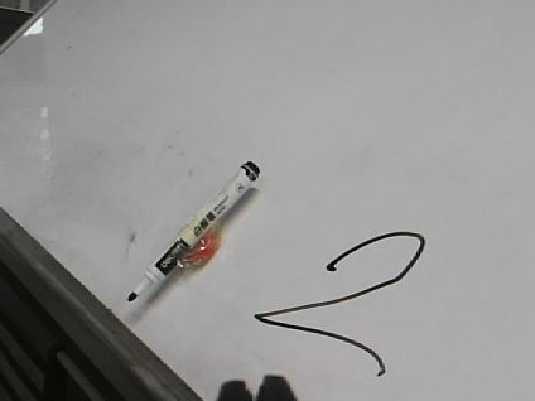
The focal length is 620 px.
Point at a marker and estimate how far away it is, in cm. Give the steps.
Location: (246, 175)
Edges: (131, 300), (256, 165)
Size in pixels = √((256 - 131)² + (300 - 165)²) = 184 px
Physical size ≈ 13.6 cm
Depth = focal length · physical size / size in pixels = 620 · 13.6 / 184 = 45.8 cm
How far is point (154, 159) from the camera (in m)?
0.568
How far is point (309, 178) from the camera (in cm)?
46.1
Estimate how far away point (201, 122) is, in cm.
56.6
